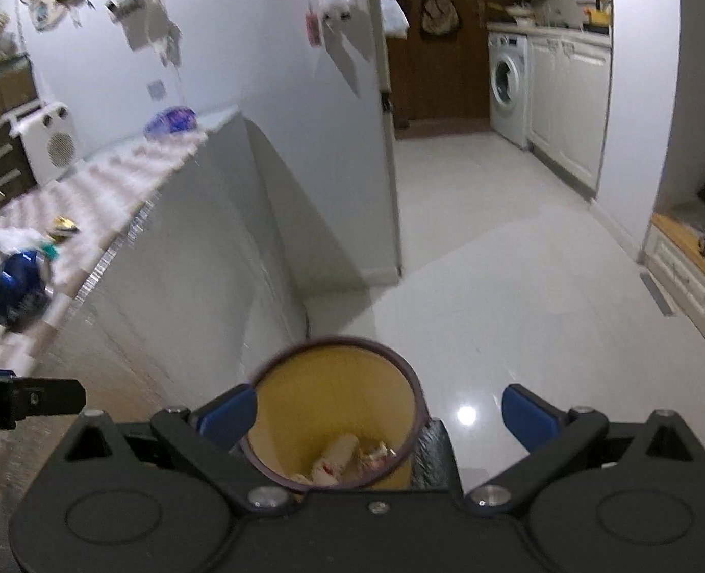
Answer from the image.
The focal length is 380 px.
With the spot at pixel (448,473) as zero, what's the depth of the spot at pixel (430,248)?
988mm

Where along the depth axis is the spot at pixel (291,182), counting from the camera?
1191mm

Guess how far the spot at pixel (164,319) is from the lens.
492mm

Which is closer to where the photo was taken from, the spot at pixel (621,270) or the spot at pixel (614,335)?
the spot at pixel (614,335)

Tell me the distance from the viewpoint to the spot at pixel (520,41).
1943mm

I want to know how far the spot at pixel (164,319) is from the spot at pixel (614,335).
1310mm

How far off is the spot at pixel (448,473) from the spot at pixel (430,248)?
1122mm

